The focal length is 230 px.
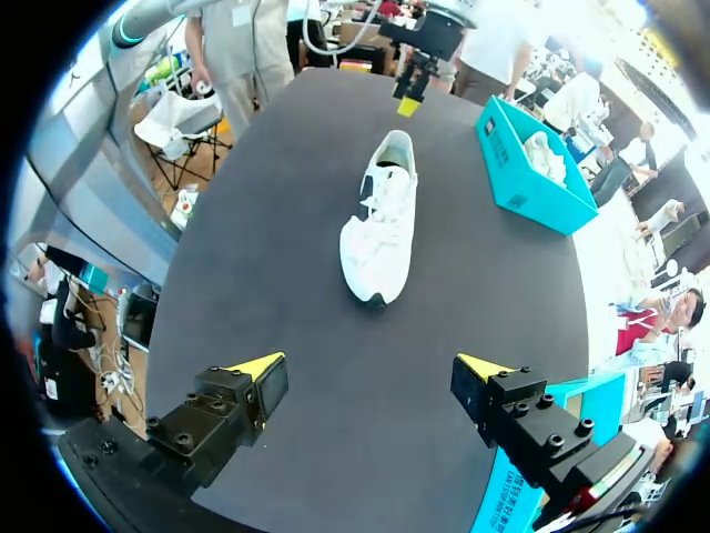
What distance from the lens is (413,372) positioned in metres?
0.328

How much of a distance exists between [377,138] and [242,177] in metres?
0.325

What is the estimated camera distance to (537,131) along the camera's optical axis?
1.773 ft

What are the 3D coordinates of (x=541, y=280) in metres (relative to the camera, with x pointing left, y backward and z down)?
(-0.391, -0.432, 0.016)

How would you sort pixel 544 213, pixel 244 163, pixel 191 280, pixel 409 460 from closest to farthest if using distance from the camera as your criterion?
pixel 409 460 → pixel 191 280 → pixel 244 163 → pixel 544 213

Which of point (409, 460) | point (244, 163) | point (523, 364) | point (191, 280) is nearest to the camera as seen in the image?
point (409, 460)

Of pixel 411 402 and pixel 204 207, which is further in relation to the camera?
pixel 204 207

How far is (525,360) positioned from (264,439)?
0.475 metres

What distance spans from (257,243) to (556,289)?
0.647 m

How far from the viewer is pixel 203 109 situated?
3.212 ft

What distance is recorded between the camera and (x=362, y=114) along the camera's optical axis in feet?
1.746

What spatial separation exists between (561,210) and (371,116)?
22.13 inches

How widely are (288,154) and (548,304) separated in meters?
0.666

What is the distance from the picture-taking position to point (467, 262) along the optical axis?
1.347 feet

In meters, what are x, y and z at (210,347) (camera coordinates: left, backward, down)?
(0.251, -0.288, 0.115)

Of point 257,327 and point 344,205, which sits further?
point 344,205

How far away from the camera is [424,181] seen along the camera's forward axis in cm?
46.7

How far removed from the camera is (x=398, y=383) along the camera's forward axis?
1.046 feet

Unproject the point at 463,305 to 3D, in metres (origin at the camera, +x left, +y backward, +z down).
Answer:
(-0.158, -0.379, 0.056)

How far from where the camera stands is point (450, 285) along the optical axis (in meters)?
0.388

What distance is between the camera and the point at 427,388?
0.321 m

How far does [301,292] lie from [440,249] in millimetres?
253
